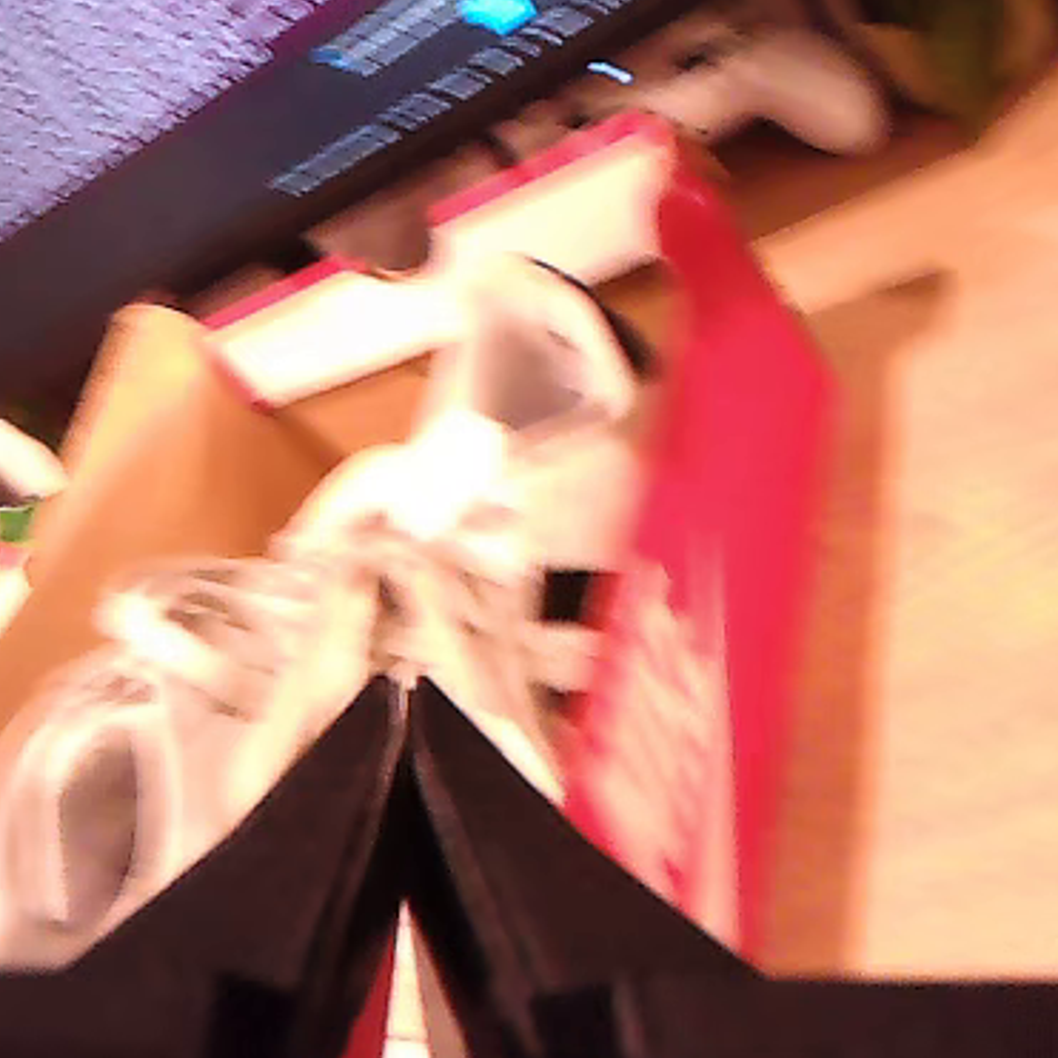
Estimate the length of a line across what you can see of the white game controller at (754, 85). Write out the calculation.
Actual size: about 8.8 cm
Edges: (667, 77), (883, 97)
Apparent size = sqrt((883 - 667)^2 + (97 - 77)^2) = 217 px
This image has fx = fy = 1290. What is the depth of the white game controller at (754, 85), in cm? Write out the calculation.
Depth = focal length * actual size / apparent size = 1290 * 8.8 / 217 = 52.3 cm
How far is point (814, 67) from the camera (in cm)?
52.2
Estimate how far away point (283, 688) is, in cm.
31.1
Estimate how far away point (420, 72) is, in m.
0.460
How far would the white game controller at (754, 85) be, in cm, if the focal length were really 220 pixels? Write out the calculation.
Depth = focal length * actual size / apparent size = 220 * 8.8 / 217 = 8.9 cm
